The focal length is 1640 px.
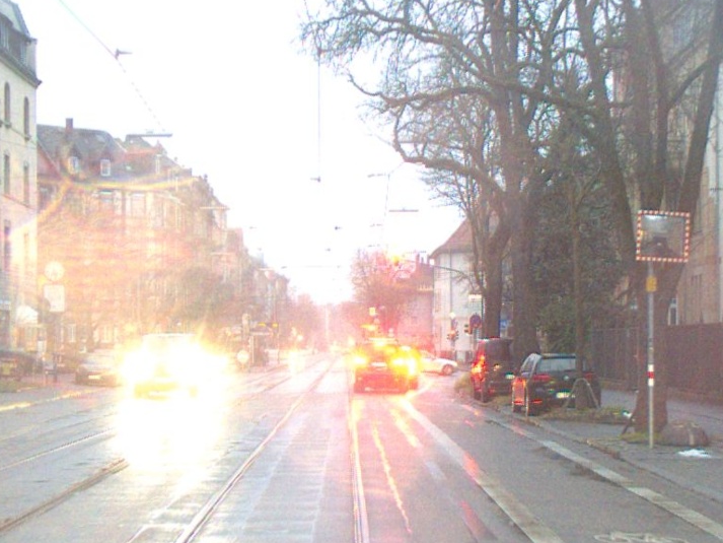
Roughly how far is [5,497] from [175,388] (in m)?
35.3

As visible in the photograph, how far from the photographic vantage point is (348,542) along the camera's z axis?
41.4ft

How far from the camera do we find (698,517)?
15364 millimetres

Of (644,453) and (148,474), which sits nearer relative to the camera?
(148,474)

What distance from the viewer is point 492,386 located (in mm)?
48429

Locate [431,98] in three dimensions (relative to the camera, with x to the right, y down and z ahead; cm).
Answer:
(192, -450, 4536)

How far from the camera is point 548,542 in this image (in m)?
13.0

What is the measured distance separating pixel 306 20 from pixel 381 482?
87.0ft

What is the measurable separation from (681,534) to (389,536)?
2.63 meters

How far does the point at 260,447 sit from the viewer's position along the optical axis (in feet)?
81.6

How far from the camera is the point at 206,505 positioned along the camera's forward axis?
15.7 m

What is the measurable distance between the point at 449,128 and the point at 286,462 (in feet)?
97.6

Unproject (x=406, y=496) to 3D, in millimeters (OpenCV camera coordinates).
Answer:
(461, 2205, 16732)

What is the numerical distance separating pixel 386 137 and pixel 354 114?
9.86 feet

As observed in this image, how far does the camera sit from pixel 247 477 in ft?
62.5

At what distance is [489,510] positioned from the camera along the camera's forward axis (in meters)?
15.3

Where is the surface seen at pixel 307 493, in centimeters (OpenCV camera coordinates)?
(-56, 220, 1692)

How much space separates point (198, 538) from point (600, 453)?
12.1 metres

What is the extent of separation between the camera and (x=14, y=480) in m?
18.4
